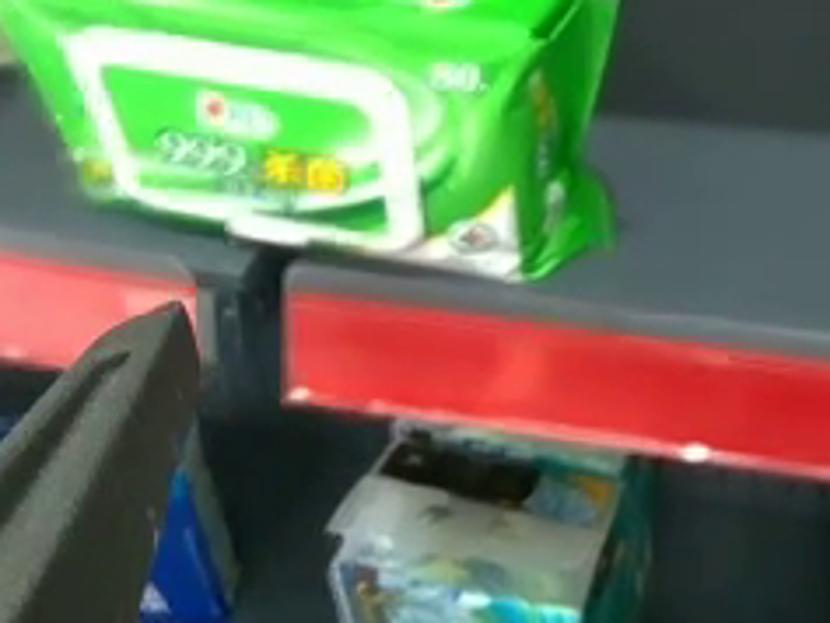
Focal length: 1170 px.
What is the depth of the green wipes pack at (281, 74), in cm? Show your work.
Physical size ≈ 19.1 cm
Edges: (9, 39), (589, 115)
Size in the image = √((589 - 9)² + (115 - 39)²) = 585 px
Depth = focal length × physical size / size in the image = 1170 × 19.1 / 585 = 38.2 cm
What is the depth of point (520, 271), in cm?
39.9
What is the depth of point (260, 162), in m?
0.378
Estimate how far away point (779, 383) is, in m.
0.375
